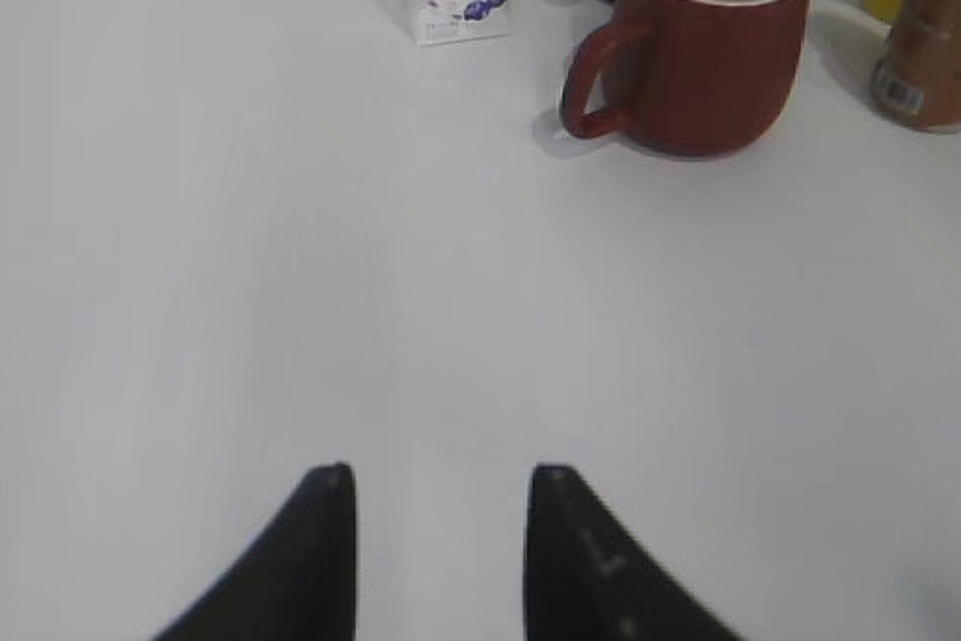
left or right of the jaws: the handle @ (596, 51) right
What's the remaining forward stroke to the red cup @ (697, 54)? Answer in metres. 0.311
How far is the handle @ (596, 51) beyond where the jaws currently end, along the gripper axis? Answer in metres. 0.318
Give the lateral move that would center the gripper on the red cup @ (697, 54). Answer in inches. right 4.6
